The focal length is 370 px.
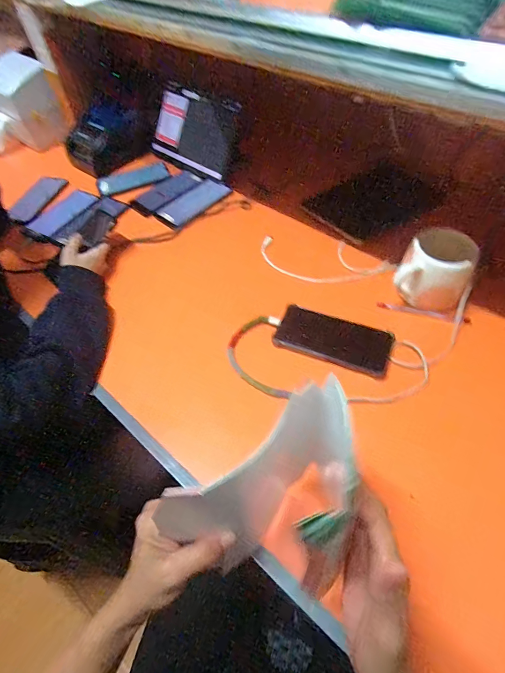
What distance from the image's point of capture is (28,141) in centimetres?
94.8

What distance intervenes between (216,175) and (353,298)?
429 mm

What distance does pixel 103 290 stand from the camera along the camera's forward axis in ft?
2.13

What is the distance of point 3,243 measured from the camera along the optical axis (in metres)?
0.70

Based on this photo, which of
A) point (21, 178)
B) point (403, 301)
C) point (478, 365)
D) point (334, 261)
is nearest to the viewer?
point (478, 365)

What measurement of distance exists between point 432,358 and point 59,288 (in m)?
0.58

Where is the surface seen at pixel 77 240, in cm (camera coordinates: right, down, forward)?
(-29.5, -16.1, 62.1)

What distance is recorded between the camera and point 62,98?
853 millimetres

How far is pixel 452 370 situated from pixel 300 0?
0.70 meters

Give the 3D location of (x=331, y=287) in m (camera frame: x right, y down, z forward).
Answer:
(0.135, -0.085, 0.643)

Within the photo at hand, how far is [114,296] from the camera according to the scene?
654 millimetres

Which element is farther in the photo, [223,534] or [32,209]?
[32,209]

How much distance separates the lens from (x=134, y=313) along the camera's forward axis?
68.0cm

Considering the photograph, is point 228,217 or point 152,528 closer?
point 152,528

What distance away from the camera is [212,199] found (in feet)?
2.58

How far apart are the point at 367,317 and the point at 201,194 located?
445 mm

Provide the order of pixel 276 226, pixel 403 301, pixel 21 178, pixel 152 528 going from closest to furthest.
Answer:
pixel 152 528, pixel 403 301, pixel 276 226, pixel 21 178

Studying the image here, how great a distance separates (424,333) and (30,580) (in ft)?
2.03

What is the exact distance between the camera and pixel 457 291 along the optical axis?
551 mm

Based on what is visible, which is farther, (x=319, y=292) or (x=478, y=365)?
(x=319, y=292)

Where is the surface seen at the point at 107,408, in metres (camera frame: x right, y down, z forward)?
(-0.205, 0.101, 0.519)

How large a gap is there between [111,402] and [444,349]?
483 mm

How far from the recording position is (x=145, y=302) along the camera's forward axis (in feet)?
2.27
